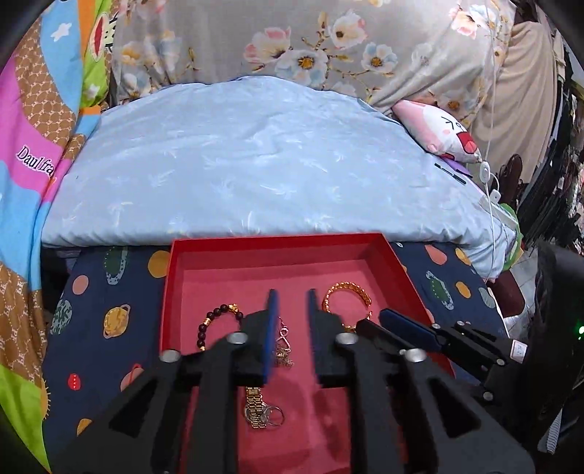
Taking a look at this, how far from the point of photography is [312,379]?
17.6cm

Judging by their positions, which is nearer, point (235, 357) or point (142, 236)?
point (235, 357)

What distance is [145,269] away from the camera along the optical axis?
221 mm

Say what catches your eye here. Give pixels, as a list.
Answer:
- tangled silver chain (283,346)

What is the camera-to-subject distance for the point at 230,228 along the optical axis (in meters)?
0.244

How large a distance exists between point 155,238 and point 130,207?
6.4 centimetres

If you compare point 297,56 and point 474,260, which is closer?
point 474,260

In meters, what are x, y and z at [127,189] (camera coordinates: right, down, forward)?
(-0.235, -0.068, 0.252)

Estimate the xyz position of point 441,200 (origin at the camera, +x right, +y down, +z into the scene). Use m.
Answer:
(0.341, -0.084, 0.424)

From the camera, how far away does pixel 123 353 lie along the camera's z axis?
0.150 meters

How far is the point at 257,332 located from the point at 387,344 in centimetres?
9.0

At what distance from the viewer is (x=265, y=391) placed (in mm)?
161

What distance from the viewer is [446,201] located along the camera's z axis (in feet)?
1.397

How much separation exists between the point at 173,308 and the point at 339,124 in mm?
679

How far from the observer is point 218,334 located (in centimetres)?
19.0

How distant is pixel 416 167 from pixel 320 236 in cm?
46.6

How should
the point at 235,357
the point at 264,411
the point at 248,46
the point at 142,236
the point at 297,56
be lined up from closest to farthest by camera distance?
the point at 235,357 < the point at 264,411 < the point at 142,236 < the point at 248,46 < the point at 297,56

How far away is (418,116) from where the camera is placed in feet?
2.428
